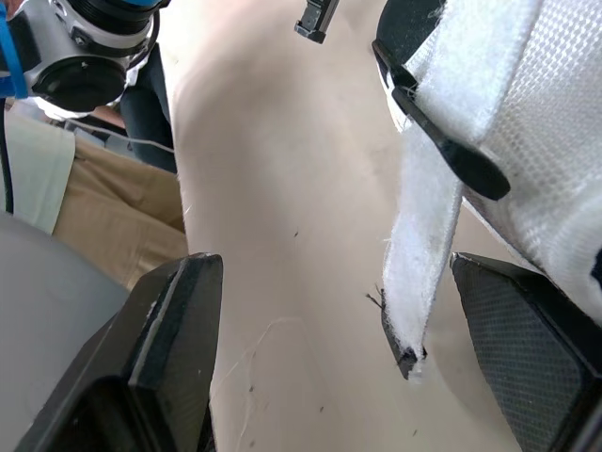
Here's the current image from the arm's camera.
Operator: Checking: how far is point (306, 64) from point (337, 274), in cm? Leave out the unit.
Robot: 12.7
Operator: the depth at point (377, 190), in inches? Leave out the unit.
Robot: 5.5
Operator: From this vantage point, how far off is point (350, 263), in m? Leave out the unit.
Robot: 0.135
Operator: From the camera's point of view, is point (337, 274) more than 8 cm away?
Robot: Yes.
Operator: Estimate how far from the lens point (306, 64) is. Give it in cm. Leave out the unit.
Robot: 20.3
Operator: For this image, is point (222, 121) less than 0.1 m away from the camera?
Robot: No.
